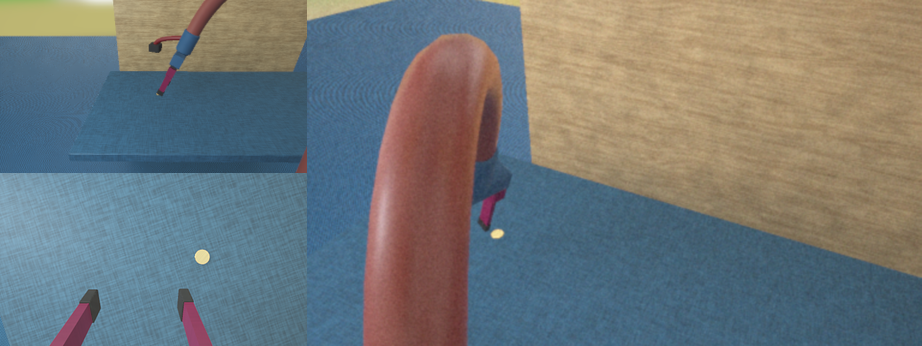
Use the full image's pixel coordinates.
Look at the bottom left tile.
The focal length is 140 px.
To center the gripper on the coin, go left or right? Format: JSON
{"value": "right"}
How far is it, along the gripper's heading, from the fingertips to the coin (centimeters)? Format: JSON
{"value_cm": 8.3}
